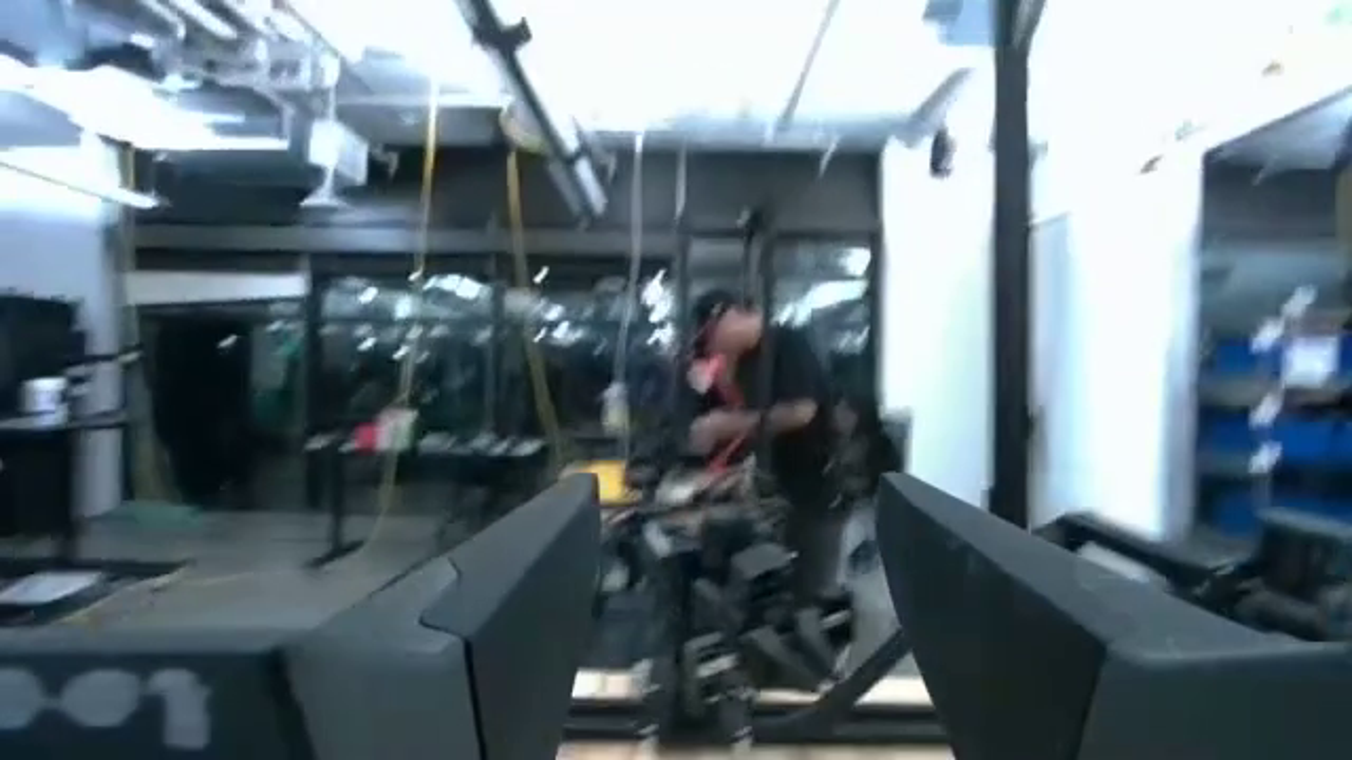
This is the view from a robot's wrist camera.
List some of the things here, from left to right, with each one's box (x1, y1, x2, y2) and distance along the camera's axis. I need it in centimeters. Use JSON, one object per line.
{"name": "black desk", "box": [0, 412, 127, 566], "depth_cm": 432.9}
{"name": "white container", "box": [19, 378, 68, 422], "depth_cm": 428.6}
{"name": "black metal post", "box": [302, 253, 332, 511], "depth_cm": 498.2}
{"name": "black desk", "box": [304, 433, 547, 564], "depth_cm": 481.4}
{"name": "red object", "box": [353, 422, 378, 452], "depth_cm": 494.2}
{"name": "white container", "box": [376, 407, 418, 452], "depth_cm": 492.2}
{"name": "black metal post", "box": [482, 253, 509, 435], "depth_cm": 489.4}
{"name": "yellow hanging cable", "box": [505, 148, 568, 471], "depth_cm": 476.8}
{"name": "black metal post", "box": [989, 0, 1035, 528], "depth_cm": 79.3}
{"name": "blue storage bin", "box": [1198, 412, 1259, 454], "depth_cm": 296.1}
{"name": "blue storage bin", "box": [1202, 338, 1272, 376], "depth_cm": 294.3}
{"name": "blue storage bin", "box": [1270, 416, 1346, 467], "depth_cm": 273.2}

